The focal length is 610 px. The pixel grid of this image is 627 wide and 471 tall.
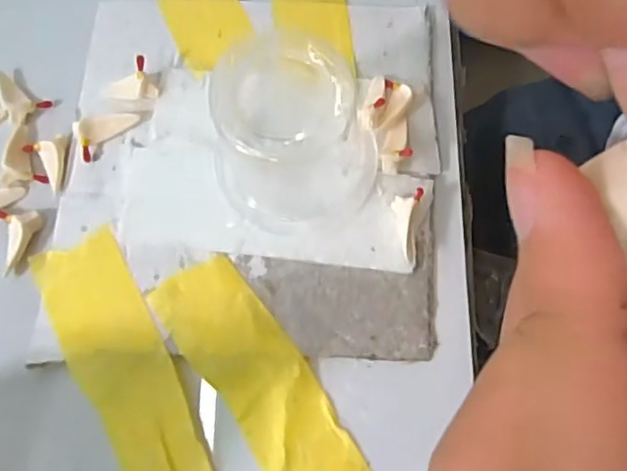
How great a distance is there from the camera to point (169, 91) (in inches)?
6.14

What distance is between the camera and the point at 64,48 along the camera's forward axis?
0.167 metres

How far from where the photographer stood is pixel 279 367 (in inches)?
5.52

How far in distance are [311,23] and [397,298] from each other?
76 mm

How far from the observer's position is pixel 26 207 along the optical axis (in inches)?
6.19

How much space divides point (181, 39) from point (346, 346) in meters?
0.090

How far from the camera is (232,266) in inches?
5.71

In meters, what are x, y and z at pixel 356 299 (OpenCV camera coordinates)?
(0.011, 0.014, 0.142)

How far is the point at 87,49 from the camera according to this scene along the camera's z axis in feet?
0.542

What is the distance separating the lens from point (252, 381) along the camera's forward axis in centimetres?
14.1

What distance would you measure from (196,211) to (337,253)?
35mm

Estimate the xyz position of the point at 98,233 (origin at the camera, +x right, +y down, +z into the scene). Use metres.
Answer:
(-0.050, -0.001, 0.151)

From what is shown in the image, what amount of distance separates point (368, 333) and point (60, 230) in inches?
3.06

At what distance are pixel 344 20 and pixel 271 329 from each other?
0.271ft

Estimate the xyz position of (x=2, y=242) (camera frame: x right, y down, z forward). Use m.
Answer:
(-0.074, 0.001, 0.156)

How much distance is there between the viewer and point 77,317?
146 millimetres

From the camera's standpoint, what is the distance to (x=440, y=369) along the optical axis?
140mm

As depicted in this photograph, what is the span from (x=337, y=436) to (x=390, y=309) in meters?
0.030
